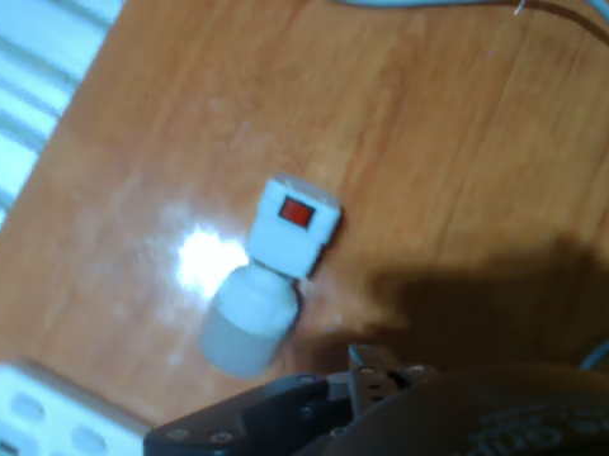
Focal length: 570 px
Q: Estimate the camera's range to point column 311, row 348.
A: 38.0 cm.
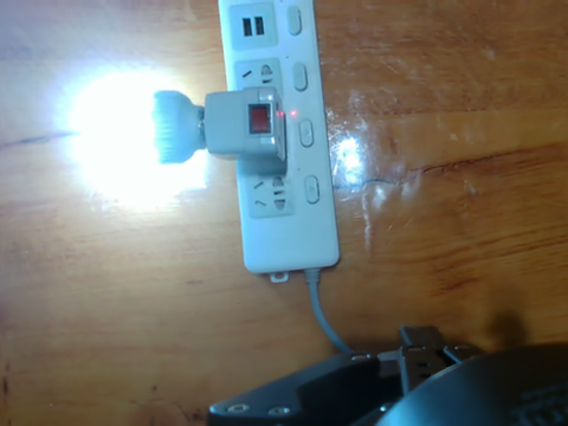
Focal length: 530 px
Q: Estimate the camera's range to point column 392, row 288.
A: 41.4 cm.
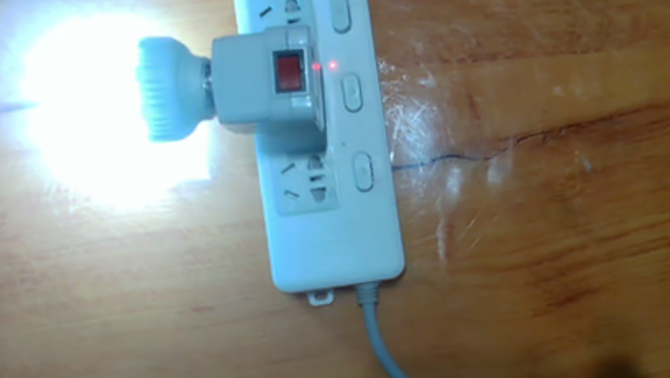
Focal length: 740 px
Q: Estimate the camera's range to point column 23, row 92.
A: 43.9 cm.
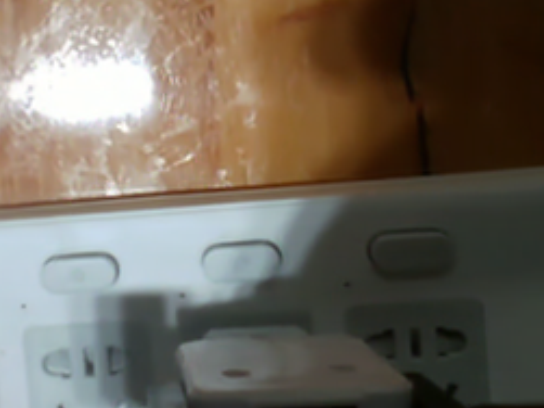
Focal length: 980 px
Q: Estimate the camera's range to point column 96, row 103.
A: 27.9 cm.
